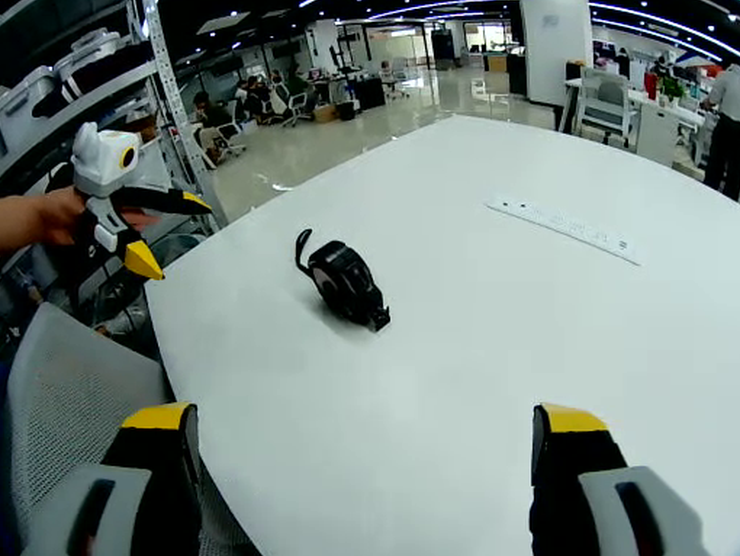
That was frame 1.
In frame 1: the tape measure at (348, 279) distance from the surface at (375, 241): 0.17m
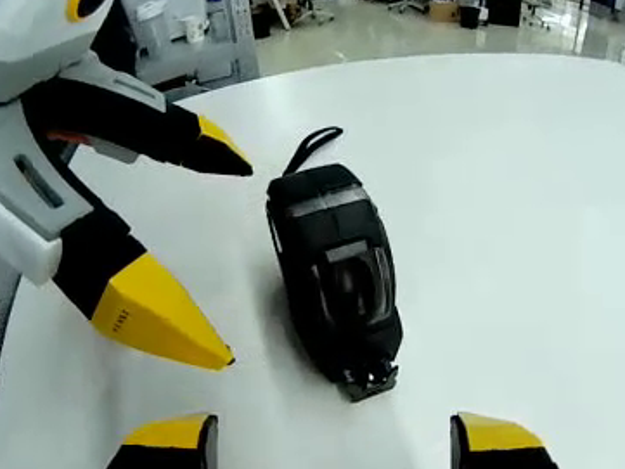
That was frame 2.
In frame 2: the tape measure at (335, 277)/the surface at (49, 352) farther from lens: The surface at (49, 352)
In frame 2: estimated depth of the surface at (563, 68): 0.53m
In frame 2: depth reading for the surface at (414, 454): 0.15m
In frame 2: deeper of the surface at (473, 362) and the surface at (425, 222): The surface at (425, 222)
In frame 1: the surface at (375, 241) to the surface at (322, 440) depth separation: 0.23m
